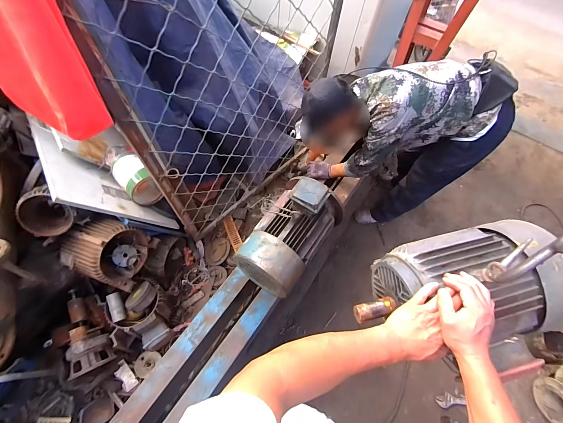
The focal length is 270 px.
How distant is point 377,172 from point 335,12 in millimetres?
1201

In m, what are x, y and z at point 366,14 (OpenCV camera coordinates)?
(0.576, -1.335, 1.822)

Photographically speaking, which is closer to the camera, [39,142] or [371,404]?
[39,142]

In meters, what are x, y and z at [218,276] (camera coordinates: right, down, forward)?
(-0.357, 0.370, 1.521)

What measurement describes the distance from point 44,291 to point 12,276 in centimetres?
25.8

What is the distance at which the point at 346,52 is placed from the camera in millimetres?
2062

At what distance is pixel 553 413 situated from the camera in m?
1.16

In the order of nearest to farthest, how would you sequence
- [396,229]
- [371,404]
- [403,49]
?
[371,404], [403,49], [396,229]

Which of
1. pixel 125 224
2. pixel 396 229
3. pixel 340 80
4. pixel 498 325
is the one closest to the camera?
pixel 498 325

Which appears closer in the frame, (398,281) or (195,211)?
(398,281)

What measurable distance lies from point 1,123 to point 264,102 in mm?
1142

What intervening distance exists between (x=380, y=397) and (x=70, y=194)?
1608mm

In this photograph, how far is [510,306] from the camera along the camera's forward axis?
1.831 ft

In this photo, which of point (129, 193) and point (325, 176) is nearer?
point (129, 193)

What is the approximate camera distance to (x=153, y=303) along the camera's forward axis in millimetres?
1209

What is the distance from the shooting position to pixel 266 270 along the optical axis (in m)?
0.92

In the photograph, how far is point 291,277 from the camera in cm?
95.0

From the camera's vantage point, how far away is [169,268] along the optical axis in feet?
4.84

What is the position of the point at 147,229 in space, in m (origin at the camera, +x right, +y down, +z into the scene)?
(-0.614, 0.080, 1.231)

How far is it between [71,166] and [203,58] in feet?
2.43

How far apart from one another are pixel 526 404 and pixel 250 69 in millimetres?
2115

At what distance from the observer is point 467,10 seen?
132.1 centimetres

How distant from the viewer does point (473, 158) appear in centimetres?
115.6
